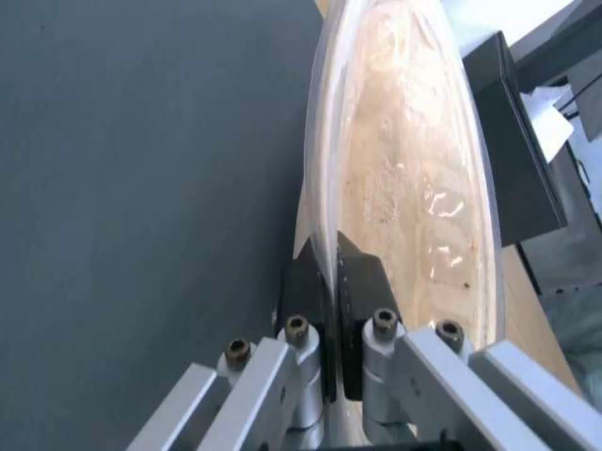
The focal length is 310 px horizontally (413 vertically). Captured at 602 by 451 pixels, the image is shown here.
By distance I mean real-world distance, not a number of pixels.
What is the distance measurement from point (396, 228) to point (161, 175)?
0.438 feet

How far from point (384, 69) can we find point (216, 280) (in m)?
0.14

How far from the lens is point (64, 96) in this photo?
0.376ft

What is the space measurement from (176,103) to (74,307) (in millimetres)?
82

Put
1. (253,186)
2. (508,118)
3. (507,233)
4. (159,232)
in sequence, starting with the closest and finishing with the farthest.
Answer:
(159,232) → (253,186) → (508,118) → (507,233)

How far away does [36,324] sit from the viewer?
9.4 cm

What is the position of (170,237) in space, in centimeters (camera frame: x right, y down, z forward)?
(-5.6, 0.2, 13.0)

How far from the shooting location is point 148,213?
126mm

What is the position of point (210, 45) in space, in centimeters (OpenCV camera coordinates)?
(-5.2, -8.0, 17.2)

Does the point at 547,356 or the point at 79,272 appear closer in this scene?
the point at 79,272

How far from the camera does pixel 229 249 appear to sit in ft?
0.49

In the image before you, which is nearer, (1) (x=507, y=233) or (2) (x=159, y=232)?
(2) (x=159, y=232)

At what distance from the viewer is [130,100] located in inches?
5.20

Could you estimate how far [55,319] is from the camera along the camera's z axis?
0.10 meters

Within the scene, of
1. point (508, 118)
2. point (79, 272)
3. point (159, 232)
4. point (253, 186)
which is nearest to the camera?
point (79, 272)

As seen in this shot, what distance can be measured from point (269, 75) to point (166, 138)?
0.09 m

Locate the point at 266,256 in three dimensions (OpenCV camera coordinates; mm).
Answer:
(-19, 10, 164)

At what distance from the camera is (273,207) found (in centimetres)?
17.5

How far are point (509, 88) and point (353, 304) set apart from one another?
0.37 m

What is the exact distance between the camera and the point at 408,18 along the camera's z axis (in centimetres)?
18.4

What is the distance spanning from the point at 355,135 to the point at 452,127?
6.6 cm

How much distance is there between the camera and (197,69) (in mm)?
162

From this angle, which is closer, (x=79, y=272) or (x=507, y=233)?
(x=79, y=272)
